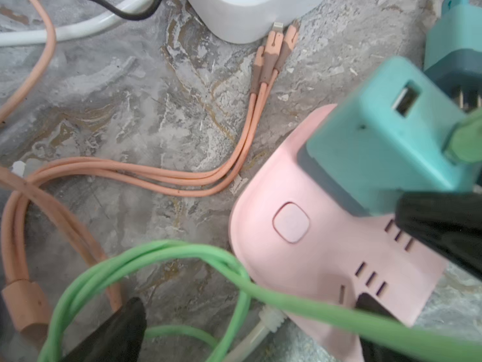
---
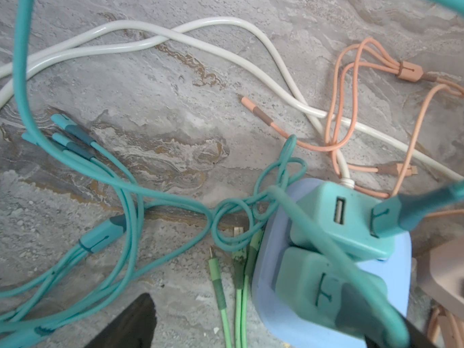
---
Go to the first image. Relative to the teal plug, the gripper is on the left.
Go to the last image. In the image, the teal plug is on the right.
